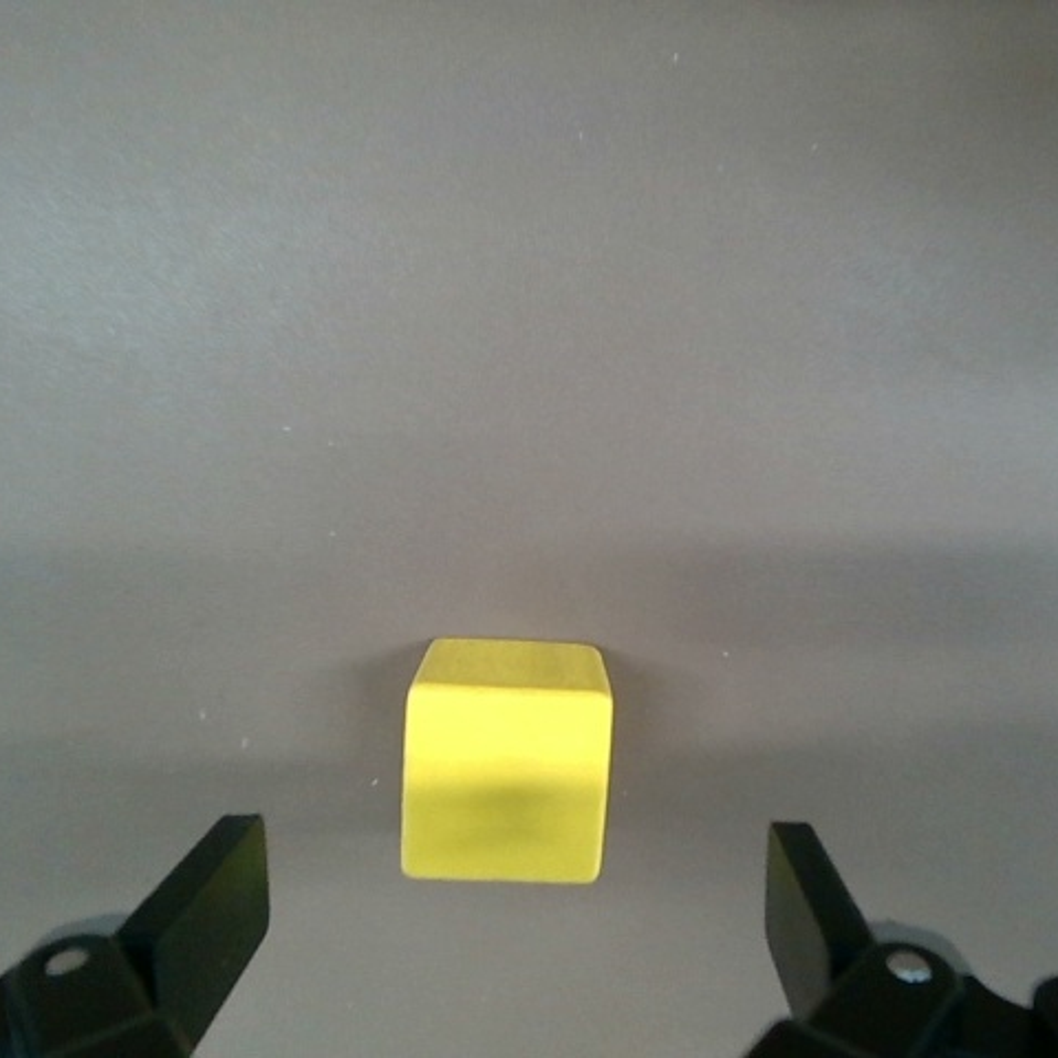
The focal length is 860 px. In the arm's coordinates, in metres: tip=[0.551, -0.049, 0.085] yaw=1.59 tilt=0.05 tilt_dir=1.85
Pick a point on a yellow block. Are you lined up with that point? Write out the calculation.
Yellow block: pixel (503, 763)
Spot straight below the gripper: (526, 760)
Gap right in the picture ≈ -0.005 m
Gap up in the picture ≈ -0.001 m
Picture right, in the arm's axes = (cos(yaw), sin(yaw)) = (cos(1.59), sin(1.59)) = (-0.019, 1.000)
Picture up, in the arm's axes = (-sin(yaw), cos(yaw)) = (-1.000, -0.019)
Move = gap right × picture right + gap up × picture up = -0.005 × (-0.019, 1.000) + (-0.001) × (-1.000, -0.019) = (0.001, -0.005) m
Goal = tip + move = (0.551, -0.049) + (0.001, -0.005) = (0.552, -0.054) m
Length of the move = √(0.001² + (-0.005)²) = 0.005 m
Lined up (within 0.02 m)? 0.005 < 0.02, so yes
